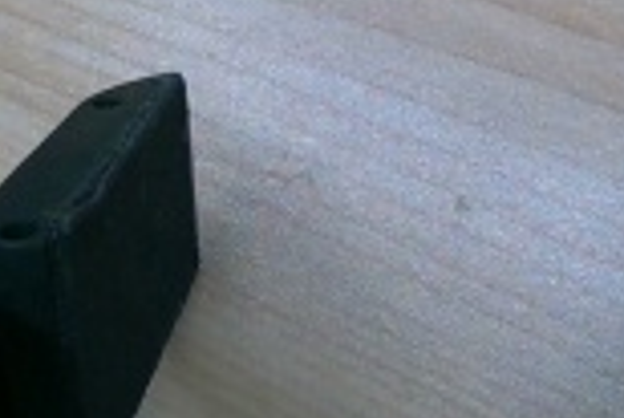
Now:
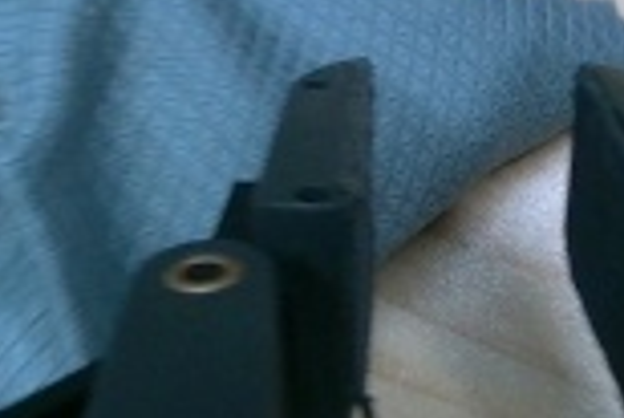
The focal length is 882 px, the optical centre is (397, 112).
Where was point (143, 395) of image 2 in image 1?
on the gripper
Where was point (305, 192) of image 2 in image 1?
on the gripper
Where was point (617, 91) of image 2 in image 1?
on the gripper
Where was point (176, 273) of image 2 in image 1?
on the gripper
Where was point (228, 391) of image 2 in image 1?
on the gripper
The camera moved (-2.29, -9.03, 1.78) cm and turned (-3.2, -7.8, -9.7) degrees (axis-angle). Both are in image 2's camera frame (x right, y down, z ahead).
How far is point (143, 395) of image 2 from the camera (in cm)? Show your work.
Same point in image 1: it moves with the camera, so can't triangulate
Depth ≈ 5.8 cm
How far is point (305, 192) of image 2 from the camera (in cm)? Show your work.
Same point in image 1: it moves with the camera, so can't triangulate
Depth ≈ 7.6 cm
